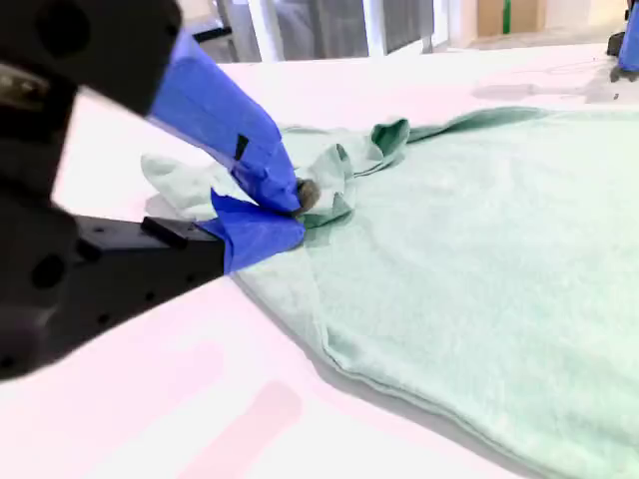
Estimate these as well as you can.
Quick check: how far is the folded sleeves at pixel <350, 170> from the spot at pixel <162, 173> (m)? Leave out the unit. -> 0.084
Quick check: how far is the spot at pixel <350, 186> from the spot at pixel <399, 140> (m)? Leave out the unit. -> 0.030
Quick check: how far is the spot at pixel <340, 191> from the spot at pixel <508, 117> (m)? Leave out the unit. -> 0.078
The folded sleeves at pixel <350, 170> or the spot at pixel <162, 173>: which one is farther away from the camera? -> spot at pixel <162, 173>
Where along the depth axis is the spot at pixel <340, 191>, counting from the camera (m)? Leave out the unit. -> 0.126
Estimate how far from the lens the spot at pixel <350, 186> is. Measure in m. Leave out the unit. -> 0.131
